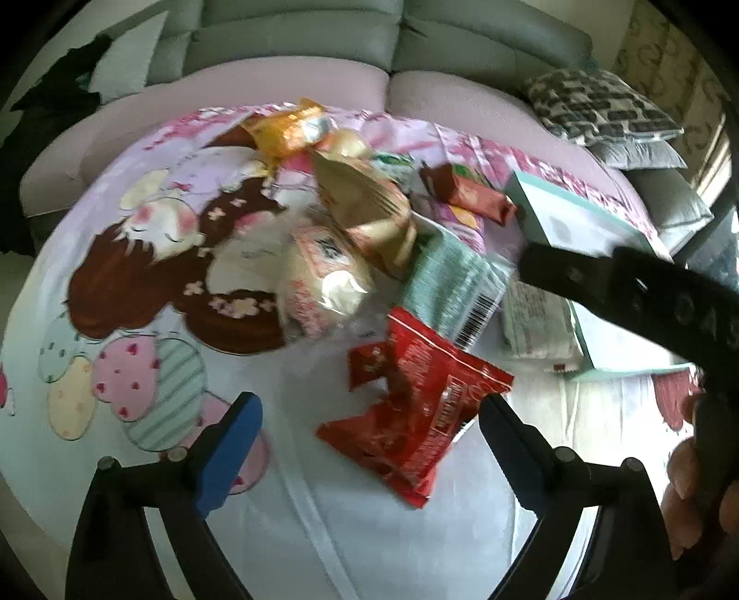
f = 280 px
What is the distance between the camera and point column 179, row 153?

23.7 cm

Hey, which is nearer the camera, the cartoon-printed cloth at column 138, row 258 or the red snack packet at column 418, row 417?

the red snack packet

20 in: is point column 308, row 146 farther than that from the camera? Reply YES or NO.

NO

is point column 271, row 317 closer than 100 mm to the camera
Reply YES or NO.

NO

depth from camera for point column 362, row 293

15.7 cm

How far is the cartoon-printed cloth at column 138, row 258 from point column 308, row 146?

18.8 cm

